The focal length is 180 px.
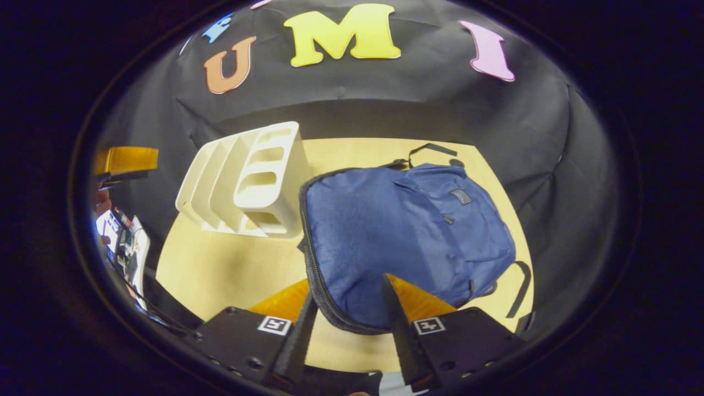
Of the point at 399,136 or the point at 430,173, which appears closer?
the point at 430,173

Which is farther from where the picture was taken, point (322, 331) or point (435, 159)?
point (435, 159)

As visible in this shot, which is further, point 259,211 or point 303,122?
point 303,122

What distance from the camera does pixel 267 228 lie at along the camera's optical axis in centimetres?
41.8

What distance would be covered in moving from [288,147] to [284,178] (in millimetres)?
88

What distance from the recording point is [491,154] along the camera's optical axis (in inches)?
22.09

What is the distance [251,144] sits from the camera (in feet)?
1.344

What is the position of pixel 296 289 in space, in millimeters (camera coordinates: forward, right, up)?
(118, -39, -61)

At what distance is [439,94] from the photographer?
41.7 cm

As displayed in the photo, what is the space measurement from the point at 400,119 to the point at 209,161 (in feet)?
2.111

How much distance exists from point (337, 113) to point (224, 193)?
489 mm

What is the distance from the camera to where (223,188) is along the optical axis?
36.3 centimetres

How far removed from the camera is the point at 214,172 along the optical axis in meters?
0.408

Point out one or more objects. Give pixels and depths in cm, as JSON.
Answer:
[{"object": "shelf", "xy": [247, 181], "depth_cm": 33.6}]

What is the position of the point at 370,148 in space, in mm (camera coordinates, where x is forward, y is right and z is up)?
(619, 76, 274)

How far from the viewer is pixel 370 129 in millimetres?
617

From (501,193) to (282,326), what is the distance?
2.138 ft

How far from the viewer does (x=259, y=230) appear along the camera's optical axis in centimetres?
45.8
